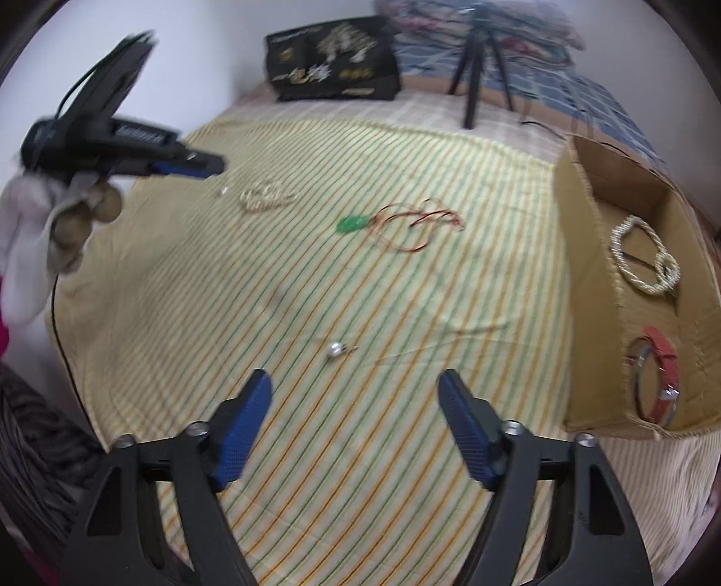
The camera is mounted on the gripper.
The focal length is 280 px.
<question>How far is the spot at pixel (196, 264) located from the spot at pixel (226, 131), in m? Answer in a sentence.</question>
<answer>The real-world distance between the spot at pixel (196, 264) and the spot at pixel (226, 131) is approximately 0.29 m.</answer>
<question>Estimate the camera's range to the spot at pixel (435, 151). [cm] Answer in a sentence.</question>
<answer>The spot at pixel (435, 151) appears at a camera distance of 26 cm.</answer>
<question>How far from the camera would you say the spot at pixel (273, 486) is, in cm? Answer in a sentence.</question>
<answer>The camera is separated from the spot at pixel (273, 486) by 14 cm.</answer>
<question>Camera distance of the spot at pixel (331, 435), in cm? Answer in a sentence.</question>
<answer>The distance from the camera to the spot at pixel (331, 435) is 15 cm.</answer>
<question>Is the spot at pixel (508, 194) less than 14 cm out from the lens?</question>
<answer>no</answer>
